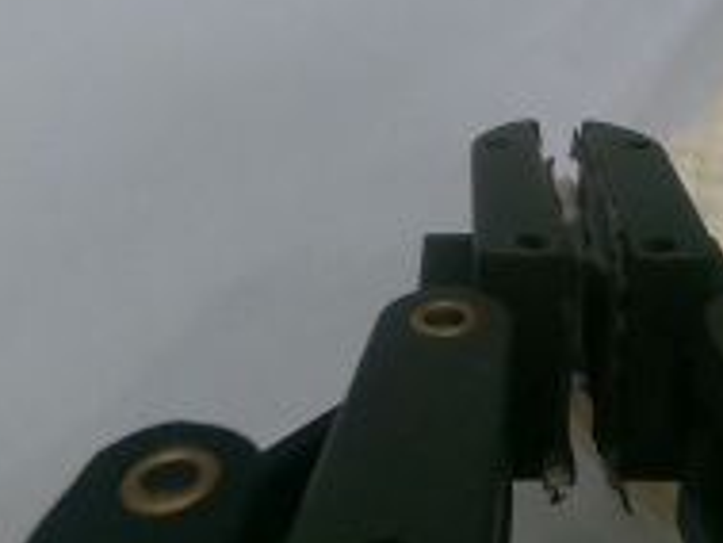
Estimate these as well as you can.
depth of the spot at pixel column 288, row 281
Report lengths in millimeters. 144 mm
I'm trying to figure out how much farther back the spot at pixel column 415, row 120 is than the spot at pixel column 652, row 265. Any idea? Report lengths in millimeters. 81 mm
distance from camera to the spot at pixel column 671, row 334? Report lengths in millimeters. 78 mm
